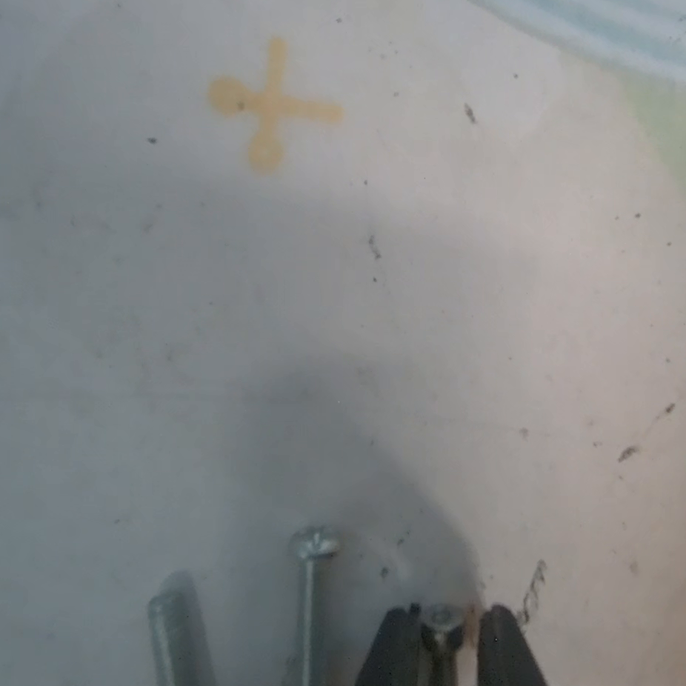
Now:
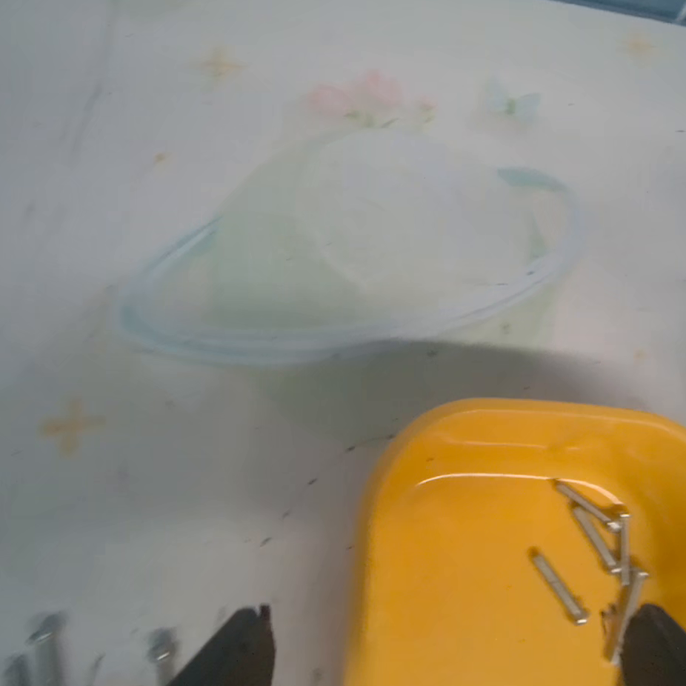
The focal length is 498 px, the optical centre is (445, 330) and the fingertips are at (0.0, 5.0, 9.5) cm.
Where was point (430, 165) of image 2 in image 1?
out of view
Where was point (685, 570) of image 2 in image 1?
out of view
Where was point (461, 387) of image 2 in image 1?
out of view
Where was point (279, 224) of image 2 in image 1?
out of view
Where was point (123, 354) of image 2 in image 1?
out of view
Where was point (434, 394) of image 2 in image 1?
out of view
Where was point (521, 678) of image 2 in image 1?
out of view
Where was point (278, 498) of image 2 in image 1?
[658, 378]
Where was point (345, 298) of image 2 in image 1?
out of view
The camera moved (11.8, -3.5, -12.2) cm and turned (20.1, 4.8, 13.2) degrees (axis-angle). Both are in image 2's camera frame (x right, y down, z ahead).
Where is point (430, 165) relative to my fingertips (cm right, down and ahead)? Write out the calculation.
In image 1: out of view, so can't triangulate
Estimated depth ≈ 31.7 cm
Right of the camera ≈ -1.0 cm
Down from the camera ≈ -9.8 cm
Offset = (right, down, depth) − fingertips = (-1.0, -9.8, 31.7) − (0.0, 5.0, 9.5) = (-1.0, -14.8, 22.2) cm
Would closing now pinch that exact spot? no
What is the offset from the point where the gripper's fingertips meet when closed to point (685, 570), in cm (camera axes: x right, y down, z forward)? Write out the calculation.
In image 1: out of view, so can't triangulate
Estimated depth ≈ 23.6 cm
Right of the camera ≈ 11.4 cm
Down from the camera ≈ 10.6 cm
Offset = (right, down, depth) − fingertips = (11.4, 10.6, 23.6) − (0.0, 5.0, 9.5) = (11.4, 5.6, 14.1) cm
Would closing now pinch that exact spot? no
